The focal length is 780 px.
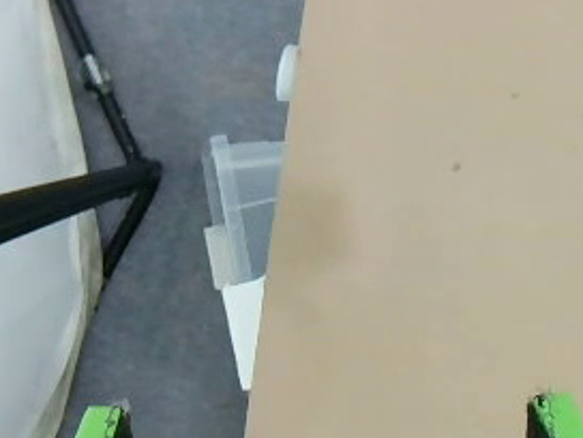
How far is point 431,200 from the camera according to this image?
0.335m

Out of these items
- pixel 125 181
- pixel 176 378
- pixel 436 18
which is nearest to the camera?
pixel 436 18

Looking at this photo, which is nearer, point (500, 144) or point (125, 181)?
point (500, 144)

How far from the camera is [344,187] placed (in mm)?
336

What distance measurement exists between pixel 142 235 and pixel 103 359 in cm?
23.0

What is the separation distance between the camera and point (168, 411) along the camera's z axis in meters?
1.313

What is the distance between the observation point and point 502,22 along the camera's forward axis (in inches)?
12.71

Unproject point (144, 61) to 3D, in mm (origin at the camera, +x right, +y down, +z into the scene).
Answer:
(-241, -253, 1232)

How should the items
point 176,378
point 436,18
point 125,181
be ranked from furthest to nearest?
point 176,378, point 125,181, point 436,18

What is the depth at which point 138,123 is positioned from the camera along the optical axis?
49.08 inches

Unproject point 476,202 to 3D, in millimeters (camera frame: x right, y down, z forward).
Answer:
(81, -7, 334)

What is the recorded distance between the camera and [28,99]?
1084 mm

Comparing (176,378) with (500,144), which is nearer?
(500,144)

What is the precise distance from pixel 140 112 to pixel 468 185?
0.979m

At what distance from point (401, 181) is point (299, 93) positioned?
58 mm

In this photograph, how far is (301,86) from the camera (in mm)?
331

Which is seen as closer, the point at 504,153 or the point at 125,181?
the point at 504,153

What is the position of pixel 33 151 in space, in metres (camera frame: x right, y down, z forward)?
(-0.364, -0.093, 1.054)

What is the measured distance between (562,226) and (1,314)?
0.761 m

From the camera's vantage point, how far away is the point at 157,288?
4.210ft

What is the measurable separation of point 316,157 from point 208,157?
0.869 m

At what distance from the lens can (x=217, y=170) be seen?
110.5 cm

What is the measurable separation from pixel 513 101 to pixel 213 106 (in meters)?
0.944
